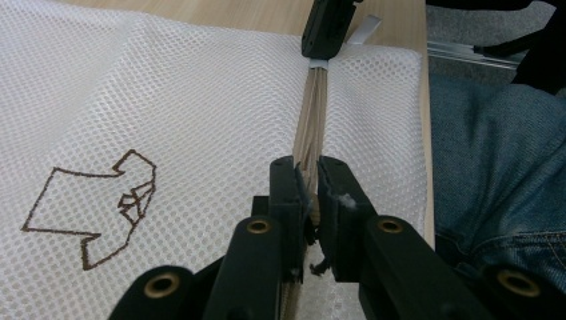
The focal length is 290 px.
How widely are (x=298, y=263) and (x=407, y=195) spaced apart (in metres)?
0.105

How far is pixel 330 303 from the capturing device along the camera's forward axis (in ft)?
0.383

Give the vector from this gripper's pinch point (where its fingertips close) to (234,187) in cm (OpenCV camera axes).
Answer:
(-3.7, 0.8, 4.9)

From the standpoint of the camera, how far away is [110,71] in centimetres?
19.7

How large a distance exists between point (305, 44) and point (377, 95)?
6.2 cm

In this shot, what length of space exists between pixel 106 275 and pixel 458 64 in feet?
4.142

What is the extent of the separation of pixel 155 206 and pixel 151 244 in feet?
0.068

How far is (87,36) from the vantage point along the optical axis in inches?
8.61

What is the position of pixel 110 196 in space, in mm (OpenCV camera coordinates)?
(-94, 20, 157)

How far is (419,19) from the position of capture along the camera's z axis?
0.237 m

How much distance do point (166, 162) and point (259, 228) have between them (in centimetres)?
11.4

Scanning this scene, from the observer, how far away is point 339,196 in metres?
0.081

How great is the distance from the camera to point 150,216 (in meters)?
0.153

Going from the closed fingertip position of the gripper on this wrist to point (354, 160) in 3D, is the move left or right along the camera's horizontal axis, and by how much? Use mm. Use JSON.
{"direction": "right", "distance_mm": 31}

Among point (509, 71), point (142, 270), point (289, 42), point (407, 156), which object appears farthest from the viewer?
point (509, 71)

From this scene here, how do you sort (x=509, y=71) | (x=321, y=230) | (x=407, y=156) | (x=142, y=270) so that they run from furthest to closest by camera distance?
(x=509, y=71) → (x=407, y=156) → (x=142, y=270) → (x=321, y=230)

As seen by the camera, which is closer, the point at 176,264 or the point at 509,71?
the point at 176,264

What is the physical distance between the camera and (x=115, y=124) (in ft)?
0.588

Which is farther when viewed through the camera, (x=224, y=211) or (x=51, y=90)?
(x=51, y=90)

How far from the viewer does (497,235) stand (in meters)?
0.222

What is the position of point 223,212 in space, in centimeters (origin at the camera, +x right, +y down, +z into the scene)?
(-3.2, 2.8, 15.5)

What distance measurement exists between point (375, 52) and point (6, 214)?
0.239 m

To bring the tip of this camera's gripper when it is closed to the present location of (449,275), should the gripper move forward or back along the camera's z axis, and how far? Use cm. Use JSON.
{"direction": "back", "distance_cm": 5.9}

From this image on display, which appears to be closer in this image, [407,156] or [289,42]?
[407,156]

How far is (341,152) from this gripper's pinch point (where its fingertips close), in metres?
0.059

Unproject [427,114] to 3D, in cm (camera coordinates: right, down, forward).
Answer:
(9.7, -3.1, 19.3)

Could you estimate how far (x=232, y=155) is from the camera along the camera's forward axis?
0.563 feet
